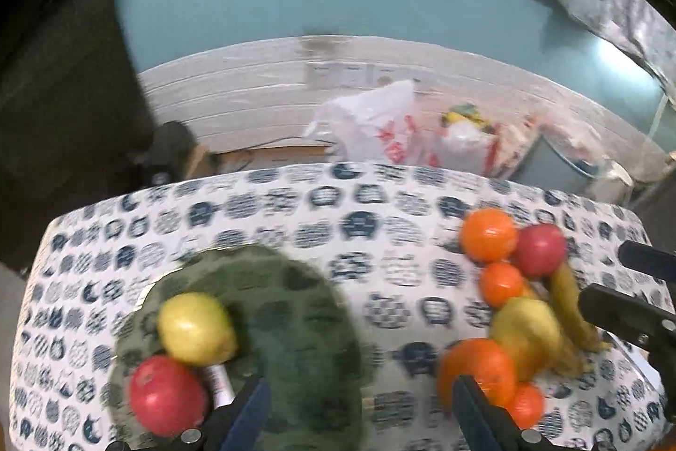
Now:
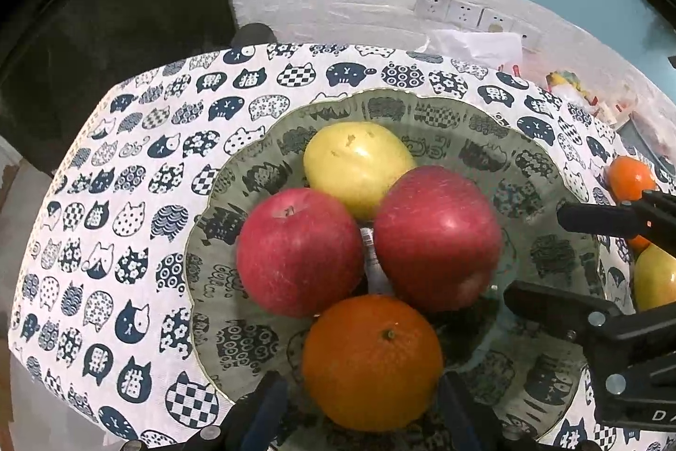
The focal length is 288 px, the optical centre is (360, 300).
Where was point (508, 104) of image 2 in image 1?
[337, 204]
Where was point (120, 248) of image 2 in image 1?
[77, 376]
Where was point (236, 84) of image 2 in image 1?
[130, 233]
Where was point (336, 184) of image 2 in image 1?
[174, 345]
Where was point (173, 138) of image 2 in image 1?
[96, 284]
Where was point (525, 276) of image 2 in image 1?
[329, 384]
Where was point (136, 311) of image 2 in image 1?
[93, 422]
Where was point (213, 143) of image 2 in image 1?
[120, 291]
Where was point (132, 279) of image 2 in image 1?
[88, 399]
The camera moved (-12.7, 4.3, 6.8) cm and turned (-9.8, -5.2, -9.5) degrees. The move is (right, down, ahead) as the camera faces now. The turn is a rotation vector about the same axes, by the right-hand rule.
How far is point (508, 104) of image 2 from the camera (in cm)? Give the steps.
In image 1: (337, 204)
Lens distortion: too large to triangulate
Depth ≈ 20.9 cm
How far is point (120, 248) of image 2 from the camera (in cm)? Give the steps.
In image 1: (77, 376)
Lens distortion: too large to triangulate
Depth ≈ 18.8 cm
